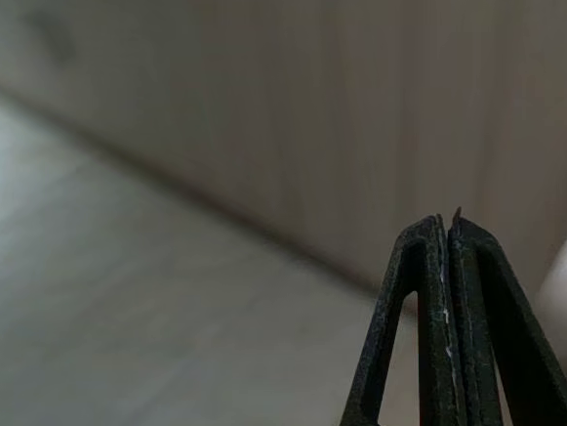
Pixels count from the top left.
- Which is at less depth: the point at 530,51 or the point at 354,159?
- The point at 530,51
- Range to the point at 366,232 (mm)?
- Approximately 1079mm
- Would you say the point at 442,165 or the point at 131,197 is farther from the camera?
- The point at 131,197
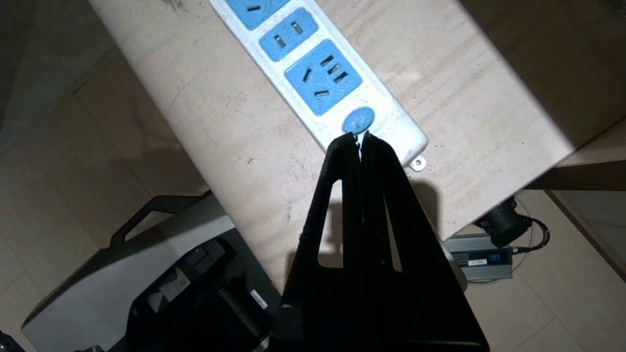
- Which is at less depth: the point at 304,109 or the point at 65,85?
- The point at 304,109
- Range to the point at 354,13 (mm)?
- Approximately 245mm
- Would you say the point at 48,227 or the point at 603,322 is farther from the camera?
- The point at 48,227
